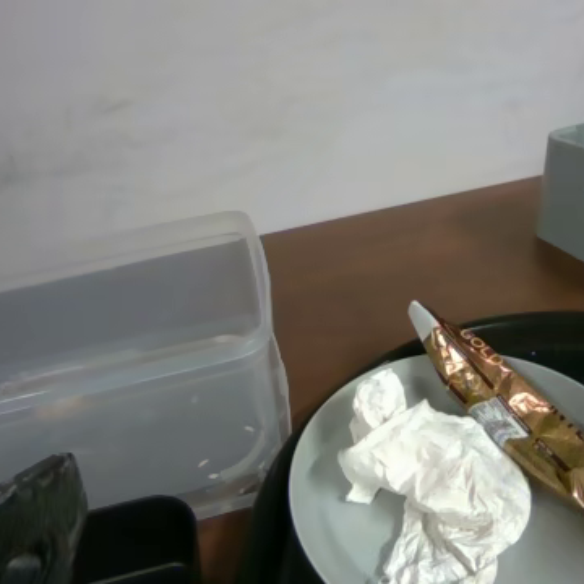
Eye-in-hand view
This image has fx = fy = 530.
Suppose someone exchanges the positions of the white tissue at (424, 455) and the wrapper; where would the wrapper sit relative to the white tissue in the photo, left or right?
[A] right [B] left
B
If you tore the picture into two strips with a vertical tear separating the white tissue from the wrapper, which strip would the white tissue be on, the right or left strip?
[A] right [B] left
B
